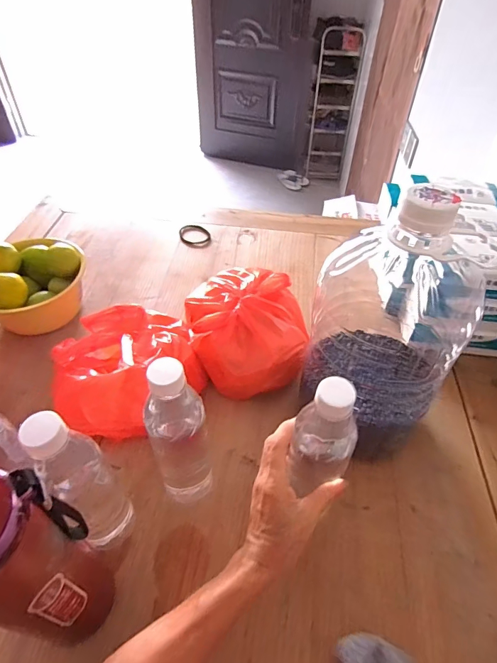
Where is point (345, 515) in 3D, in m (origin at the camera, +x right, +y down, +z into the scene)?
(0.118, 0.224, 0.490)

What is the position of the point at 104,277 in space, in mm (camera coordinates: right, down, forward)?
(-281, -106, 786)

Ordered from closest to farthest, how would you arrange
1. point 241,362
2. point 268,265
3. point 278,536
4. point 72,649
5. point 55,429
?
point 55,429 < point 278,536 < point 72,649 < point 241,362 < point 268,265

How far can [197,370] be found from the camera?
0.585 m

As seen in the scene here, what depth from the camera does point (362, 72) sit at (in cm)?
228.9

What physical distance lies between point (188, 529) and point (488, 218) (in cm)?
61.2

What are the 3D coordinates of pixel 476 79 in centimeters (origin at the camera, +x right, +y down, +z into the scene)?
(72.5, -80.2, 128.6)

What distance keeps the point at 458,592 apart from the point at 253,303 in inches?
16.39

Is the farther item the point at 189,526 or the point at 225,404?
the point at 225,404

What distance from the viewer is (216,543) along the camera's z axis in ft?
1.517

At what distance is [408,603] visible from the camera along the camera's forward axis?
42.9 cm

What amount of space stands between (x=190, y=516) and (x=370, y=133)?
1.853 metres

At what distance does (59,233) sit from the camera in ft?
2.974

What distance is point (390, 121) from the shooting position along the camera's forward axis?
151.6 centimetres

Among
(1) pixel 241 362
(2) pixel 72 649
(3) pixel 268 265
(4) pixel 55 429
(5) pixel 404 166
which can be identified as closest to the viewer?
(4) pixel 55 429

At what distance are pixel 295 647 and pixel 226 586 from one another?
0.419 ft

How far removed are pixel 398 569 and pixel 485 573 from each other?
0.310ft

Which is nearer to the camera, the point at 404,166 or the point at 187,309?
the point at 187,309

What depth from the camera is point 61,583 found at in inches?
12.13

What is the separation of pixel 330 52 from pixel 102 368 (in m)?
2.494

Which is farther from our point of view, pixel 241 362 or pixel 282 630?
pixel 241 362

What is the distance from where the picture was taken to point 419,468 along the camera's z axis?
53.2 centimetres

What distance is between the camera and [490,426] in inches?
22.47
